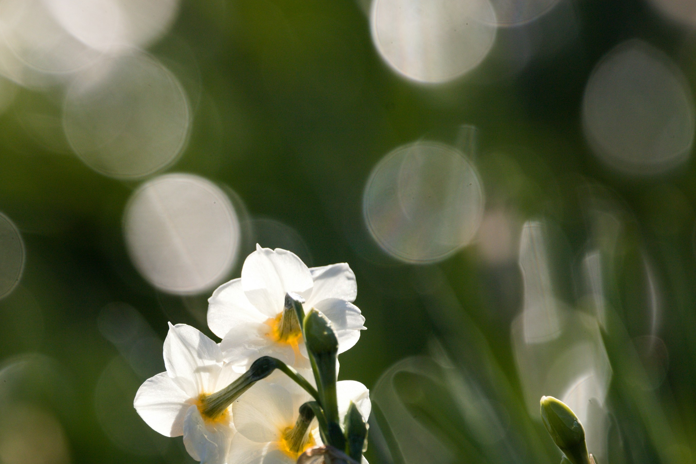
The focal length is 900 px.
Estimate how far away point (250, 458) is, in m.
0.22
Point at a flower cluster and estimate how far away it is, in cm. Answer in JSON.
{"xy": [255, 402], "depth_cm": 21.2}
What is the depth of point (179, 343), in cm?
21.7
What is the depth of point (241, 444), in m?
0.22
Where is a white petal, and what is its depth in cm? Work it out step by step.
Location: (273, 278)
Endpoints: (243, 289), (307, 268)
Apparent size = √((307 - 243)² + (289 - 268)²) = 67 px
Actual size ≈ 1.6 cm
Distance = focal length × actual size / apparent size = 900 × 1.6 / 67 = 21.5 cm
